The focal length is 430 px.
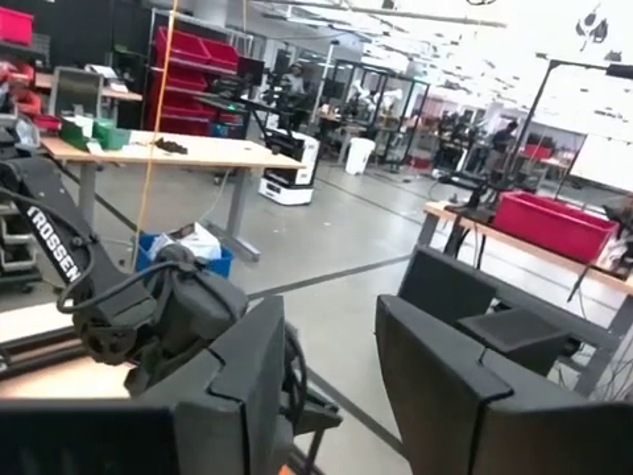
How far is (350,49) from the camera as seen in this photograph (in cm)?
562.9

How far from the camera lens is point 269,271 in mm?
3139

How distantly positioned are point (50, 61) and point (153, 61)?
41.54 inches

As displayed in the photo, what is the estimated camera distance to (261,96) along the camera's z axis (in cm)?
469.8

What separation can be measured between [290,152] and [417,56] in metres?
2.246

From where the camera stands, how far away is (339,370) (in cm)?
229.5

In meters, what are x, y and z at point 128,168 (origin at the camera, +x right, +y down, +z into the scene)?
(-1.954, -0.719, 4.292)

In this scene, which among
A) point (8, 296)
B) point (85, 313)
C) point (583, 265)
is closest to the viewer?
point (85, 313)

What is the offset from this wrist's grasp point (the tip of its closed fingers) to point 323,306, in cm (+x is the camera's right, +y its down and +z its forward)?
(4.0, 44.7, 277.0)

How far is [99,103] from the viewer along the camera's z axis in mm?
3990

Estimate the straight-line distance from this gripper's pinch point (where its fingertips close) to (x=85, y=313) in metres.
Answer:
0.365

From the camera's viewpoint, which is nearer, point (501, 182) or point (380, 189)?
point (501, 182)

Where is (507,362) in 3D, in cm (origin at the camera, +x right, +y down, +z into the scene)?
(3.1, 2.0, 7.2)

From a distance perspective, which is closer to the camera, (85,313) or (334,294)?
(85,313)

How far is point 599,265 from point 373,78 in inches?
165.80

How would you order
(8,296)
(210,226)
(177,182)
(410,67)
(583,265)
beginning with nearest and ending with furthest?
(8,296) < (583,265) < (210,226) < (177,182) < (410,67)

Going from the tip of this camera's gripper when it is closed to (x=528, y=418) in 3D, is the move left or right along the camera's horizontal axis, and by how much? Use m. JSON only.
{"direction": "right", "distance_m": 0.022}

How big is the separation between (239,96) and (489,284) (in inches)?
131.69

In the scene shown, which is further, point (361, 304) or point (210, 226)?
point (210, 226)

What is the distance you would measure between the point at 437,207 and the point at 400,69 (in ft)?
11.540

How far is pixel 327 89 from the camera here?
542.9cm

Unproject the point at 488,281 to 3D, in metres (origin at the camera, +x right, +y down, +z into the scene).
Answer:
(1.001, 0.259, 2.565)

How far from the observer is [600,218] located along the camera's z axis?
241.5 cm

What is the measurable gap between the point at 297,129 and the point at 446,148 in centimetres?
204.4

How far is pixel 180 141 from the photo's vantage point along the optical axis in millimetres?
2803

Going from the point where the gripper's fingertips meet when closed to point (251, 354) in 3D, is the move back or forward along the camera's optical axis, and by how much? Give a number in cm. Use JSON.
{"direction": "back", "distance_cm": 3.9}

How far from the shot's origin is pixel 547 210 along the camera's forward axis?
237.9cm
